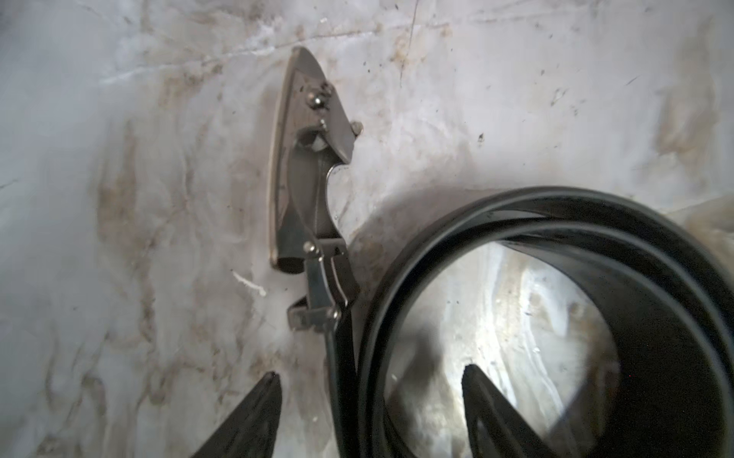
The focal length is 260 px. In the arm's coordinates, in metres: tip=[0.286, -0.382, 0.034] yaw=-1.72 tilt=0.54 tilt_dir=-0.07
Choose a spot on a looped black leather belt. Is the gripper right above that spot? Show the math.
Looped black leather belt: pixel (658, 288)
Where the gripper would land: (365, 364)
Offset right in the picture ≈ 0.099 m
Offset up in the picture ≈ 0.033 m
Picture right, in the arm's axes = (cos(yaw), sin(yaw)) = (cos(-1.72), sin(-1.72)) = (-0.149, -0.989)
Picture up, in the arm's axes = (-sin(yaw), cos(yaw)) = (0.989, -0.149)
Move = offset right × picture right + offset up × picture up = 0.099 × (-0.149, -0.989) + 0.033 × (0.989, -0.149) = (0.018, -0.103) m
New position = tip + move = (0.286, -0.382) + (0.018, -0.103) = (0.304, -0.485) m
Length of the move = √(0.018² + (-0.103)²) = 0.105 m
Lined up (within 0.02 m)? 0.105 ≥ 0.02, so no
